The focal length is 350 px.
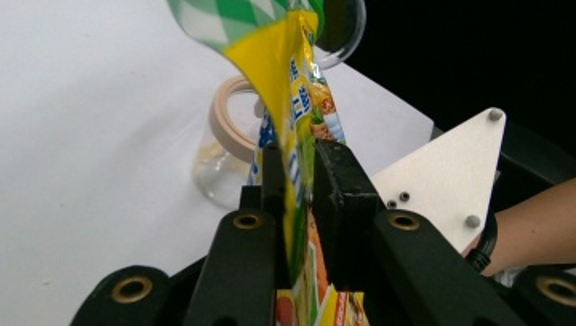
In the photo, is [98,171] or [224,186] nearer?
[98,171]

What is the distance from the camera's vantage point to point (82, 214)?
257 millimetres

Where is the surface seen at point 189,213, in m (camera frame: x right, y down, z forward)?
(-0.084, 0.043, 0.293)

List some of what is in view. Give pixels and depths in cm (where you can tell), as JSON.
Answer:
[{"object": "pouch", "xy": [298, 74]}, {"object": "jar", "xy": [229, 131], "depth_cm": 23.9}]

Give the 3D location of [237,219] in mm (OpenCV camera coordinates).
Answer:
(-11, 12, 75)

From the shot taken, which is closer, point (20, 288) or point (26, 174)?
point (20, 288)

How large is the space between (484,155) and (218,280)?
0.164 metres

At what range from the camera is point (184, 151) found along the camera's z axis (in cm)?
32.5

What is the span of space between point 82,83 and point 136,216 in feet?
0.484

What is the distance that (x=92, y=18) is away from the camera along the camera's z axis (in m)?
0.370

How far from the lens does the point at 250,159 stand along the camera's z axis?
9.62 inches

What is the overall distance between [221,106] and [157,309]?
207 millimetres

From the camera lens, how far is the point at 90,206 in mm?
262

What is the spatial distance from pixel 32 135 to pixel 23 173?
37 mm

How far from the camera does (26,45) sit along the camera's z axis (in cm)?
31.8

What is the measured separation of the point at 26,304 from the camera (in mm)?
213

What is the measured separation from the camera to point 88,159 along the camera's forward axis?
0.283m

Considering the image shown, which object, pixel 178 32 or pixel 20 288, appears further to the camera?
pixel 178 32
